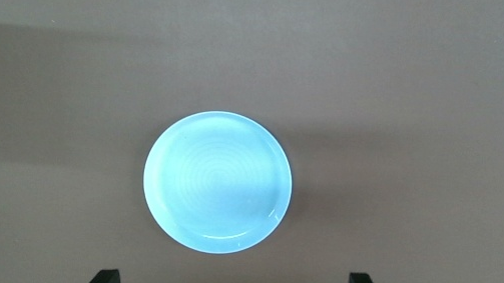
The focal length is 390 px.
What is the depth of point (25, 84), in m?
0.48
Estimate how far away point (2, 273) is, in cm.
52.6
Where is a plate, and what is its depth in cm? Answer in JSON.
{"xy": [217, 182], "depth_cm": 50.0}
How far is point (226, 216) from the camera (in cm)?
50.7
